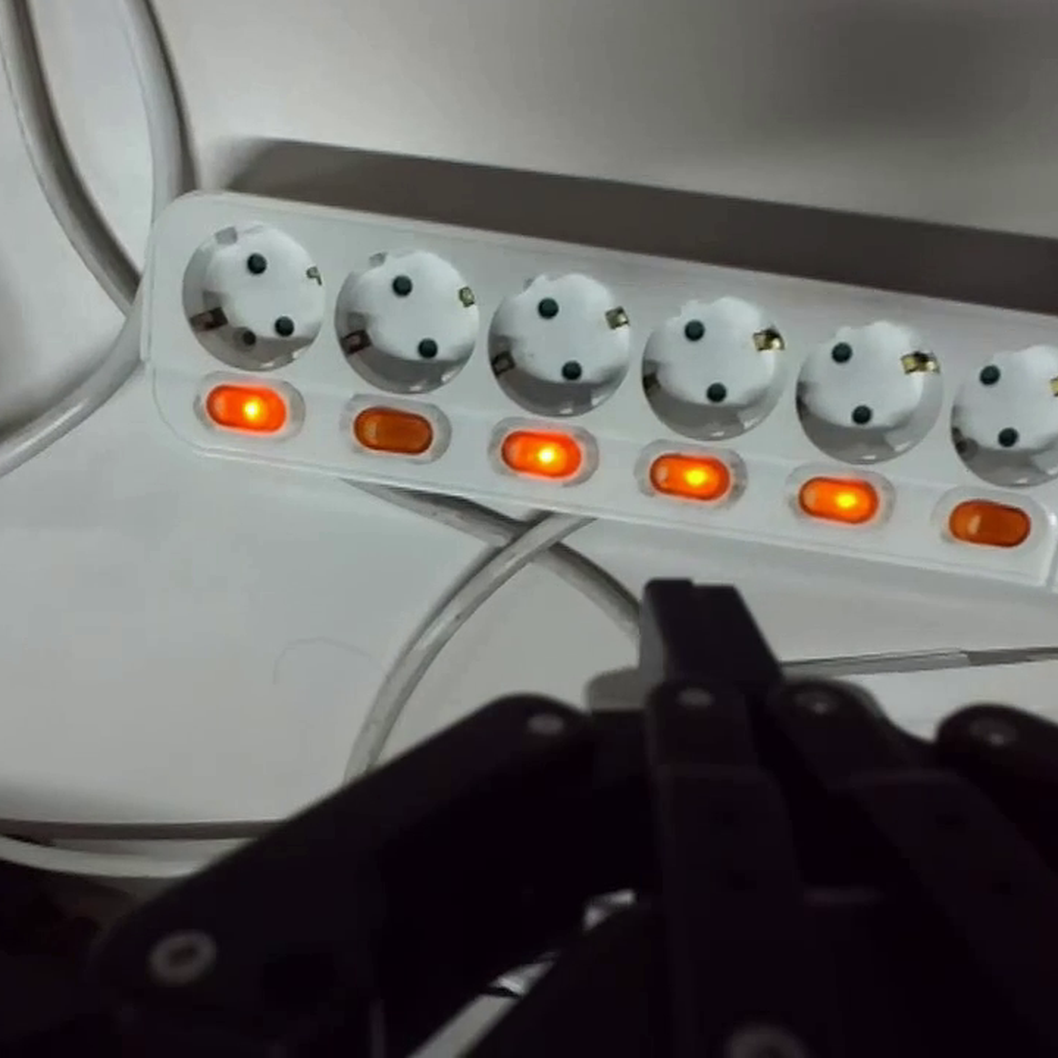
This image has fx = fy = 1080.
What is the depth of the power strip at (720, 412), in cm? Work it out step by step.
Real size: about 7.2 cm
Edges: (703, 530), (742, 272)
Size in pixels = sqrt((742 - 703)^2 + (530 - 272)^2) = 261 px
Depth = focal length * real size / size in pixels = 1080 * 7.2 / 261 = 29.8 cm
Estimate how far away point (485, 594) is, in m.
0.373
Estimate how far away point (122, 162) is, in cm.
31.9
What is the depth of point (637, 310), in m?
0.293
